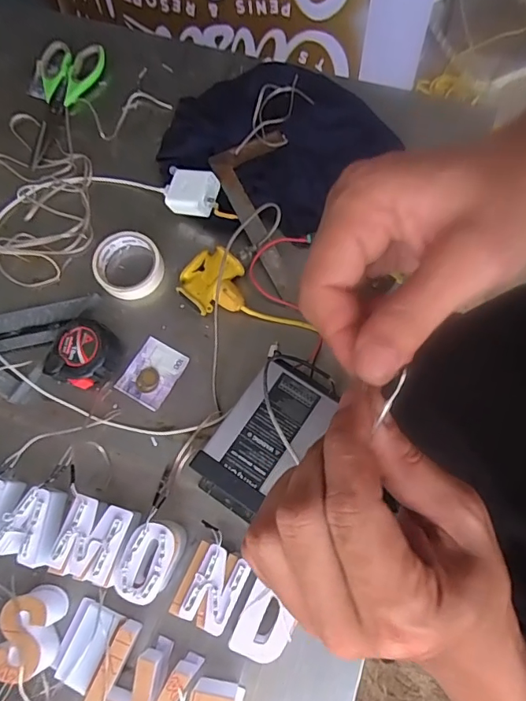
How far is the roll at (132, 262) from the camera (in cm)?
64.9
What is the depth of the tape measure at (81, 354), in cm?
60.7
